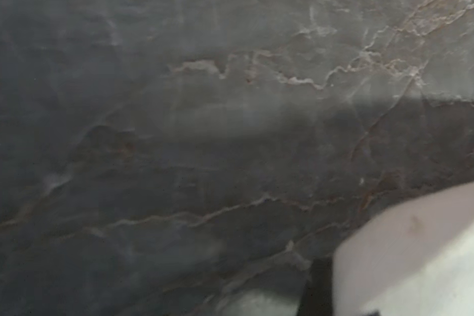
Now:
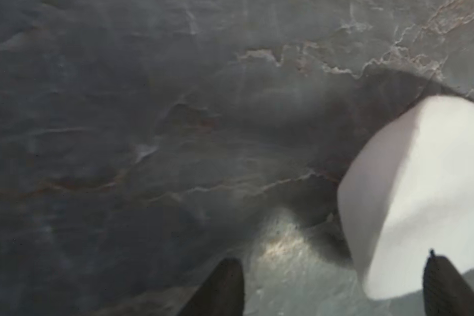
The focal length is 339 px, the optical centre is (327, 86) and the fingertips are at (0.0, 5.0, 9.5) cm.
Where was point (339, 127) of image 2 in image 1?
[299, 144]
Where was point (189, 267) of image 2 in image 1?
[115, 312]
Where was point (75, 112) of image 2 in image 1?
out of view
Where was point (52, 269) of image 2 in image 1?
out of view
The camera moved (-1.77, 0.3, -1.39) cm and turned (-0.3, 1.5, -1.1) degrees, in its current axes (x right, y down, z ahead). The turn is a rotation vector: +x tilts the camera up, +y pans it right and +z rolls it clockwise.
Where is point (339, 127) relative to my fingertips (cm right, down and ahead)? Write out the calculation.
In image 1: (299, 144)
Lens distortion: small
With the camera's turn undone = (299, 144) rotated by (0.3, -1.5, 1.1) degrees = (289, 142)
Disparity in x = 289 - 339 = -50 px
Pixels from centre = 289 - 327 = -38 px
Depth = (focal length · move right - pixels from centre · move ahead) / disparity = (339 · (-1.77) - (-38) · (-1.39)) / (-50) = (-600.03 - 52.82) / (-50) = -652.85 / (-50) = 13.1 cm
Right of the camera = (x - centre x) · depth / focal length = (339 - 327) · 13.1 / 339 = 0.5 cm
Down from the camera = (y - centre y) · depth / focal length = (127 - 86) · 13.1 / 339 = 1.6 cm
Offset = (right, down, depth) - fingertips = (0.5, 1.6, 13.1) - (0.0, 5.0, 9.5) = (0.5, -3.4, 3.6) cm
Between the fingers? no
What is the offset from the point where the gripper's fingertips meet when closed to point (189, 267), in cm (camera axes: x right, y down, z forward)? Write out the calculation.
In image 1: (115, 312)
Lens distortion: small
With the camera's turn undone = (115, 312) rotated by (0.3, -1.5, 1.1) degrees = (99, 309)
Disparity in x = 99 - 189 = -90 px
Pixels from centre = 99 - 327 = -228 px
Depth = (focal length · move right - pixels from centre · move ahead) / disparity = (339 · (-1.77) - (-228) · (-1.39)) / (-90) = (-600.03 - 316.92) / (-90) = -916.95 / (-90) = 10.2 cm
Right of the camera ≈ -4.2 cm
Down from the camera ≈ 5.1 cm
Offset = (right, down, depth) - fingertips = (-4.2, 5.1, 10.2) - (0.0, 5.0, 9.5) = (-4.2, 0.1, 0.7) cm
Between the fingers? maybe
